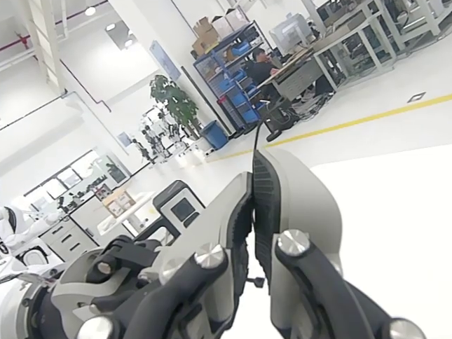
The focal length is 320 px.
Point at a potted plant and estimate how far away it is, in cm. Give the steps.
Pixel: (174, 99)
Opposite edges: (154, 79), (198, 126)
Size in the image = √((198 - 154)² + (126 - 79)²) = 64 px
Actual size ≈ 119.3 cm
Distance = focal length · actual size / size in the image = 320 · 119.3 / 64 = 596.5 cm
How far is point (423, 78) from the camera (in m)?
2.779
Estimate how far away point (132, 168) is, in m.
6.425
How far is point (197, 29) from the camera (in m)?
4.536
